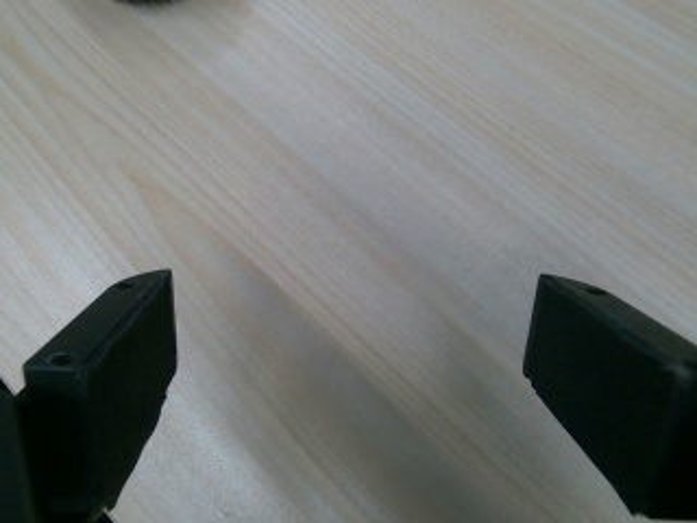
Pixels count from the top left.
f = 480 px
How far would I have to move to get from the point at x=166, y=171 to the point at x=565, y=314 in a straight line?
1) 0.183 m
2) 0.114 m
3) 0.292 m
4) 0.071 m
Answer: 2
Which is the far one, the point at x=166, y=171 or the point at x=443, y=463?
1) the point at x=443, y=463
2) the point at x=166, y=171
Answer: 2
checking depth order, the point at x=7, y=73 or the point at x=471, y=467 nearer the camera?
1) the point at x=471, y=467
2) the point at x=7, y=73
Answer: 1
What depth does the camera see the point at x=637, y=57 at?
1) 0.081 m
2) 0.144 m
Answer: 2
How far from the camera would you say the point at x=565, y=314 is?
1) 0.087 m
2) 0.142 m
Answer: 1
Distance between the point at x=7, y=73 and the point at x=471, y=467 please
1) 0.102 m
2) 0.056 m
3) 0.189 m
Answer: 3
